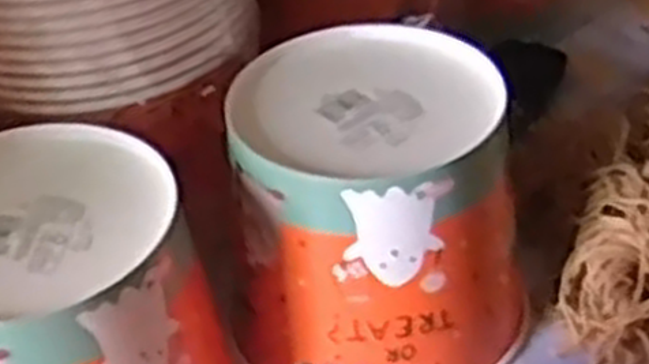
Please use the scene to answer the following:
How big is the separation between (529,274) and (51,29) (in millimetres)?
287

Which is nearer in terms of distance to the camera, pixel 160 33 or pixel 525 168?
pixel 160 33

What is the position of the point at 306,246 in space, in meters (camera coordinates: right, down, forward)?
(-0.008, 0.029, 0.493)

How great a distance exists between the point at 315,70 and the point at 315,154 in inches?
2.80

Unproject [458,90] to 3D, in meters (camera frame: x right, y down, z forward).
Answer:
(0.064, -0.044, 0.525)

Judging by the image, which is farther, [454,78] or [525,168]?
[525,168]

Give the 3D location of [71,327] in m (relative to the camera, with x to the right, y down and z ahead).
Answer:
(-0.098, 0.057, 0.420)

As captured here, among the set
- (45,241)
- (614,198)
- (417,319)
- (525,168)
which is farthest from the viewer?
(525,168)

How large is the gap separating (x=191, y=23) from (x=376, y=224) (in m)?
0.135

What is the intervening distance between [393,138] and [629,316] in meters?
0.156

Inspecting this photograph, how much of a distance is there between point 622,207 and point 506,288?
80 millimetres

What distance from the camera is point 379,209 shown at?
47.3cm

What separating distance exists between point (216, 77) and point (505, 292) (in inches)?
7.16

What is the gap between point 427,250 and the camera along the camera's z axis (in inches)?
19.31

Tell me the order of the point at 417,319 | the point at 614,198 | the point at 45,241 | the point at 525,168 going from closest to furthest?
the point at 45,241, the point at 417,319, the point at 614,198, the point at 525,168

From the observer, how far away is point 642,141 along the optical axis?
62.0 cm

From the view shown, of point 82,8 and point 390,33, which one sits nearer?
point 82,8

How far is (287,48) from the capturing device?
55.4cm

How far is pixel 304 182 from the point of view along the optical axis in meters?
0.476

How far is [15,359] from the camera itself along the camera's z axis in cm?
42.0

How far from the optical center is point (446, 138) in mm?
497

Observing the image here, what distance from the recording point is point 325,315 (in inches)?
20.06

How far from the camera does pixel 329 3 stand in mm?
648
